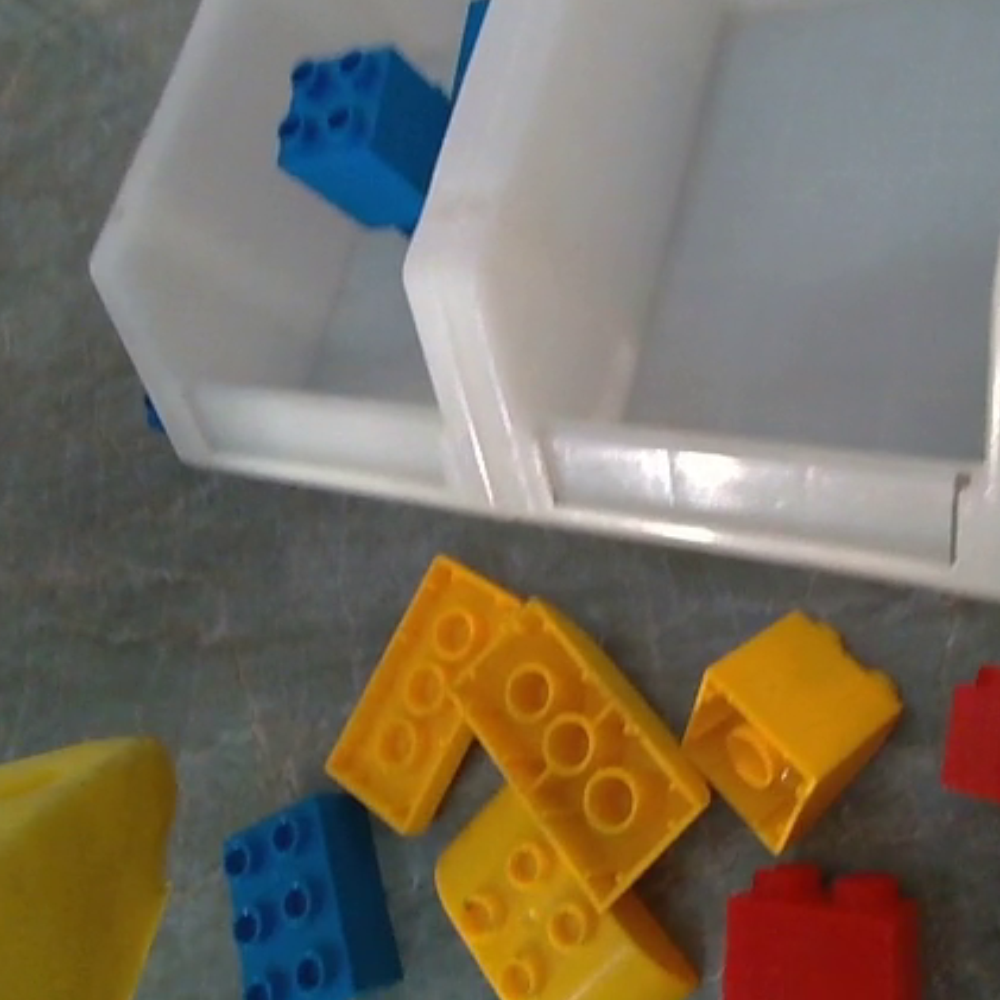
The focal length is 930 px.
Query: Tell me the horizontal and vertical moves to align the end effector with the blue brick @ (312, 894). Report lengths in centimeters. Round it. Return JSON. Use signs: + is right and down.
Result: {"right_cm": -8, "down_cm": 13}
Query: would 20 cm of forward travel leave the gripper short of the blue brick @ (312, 894)
Return JSON.
Result: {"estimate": false}
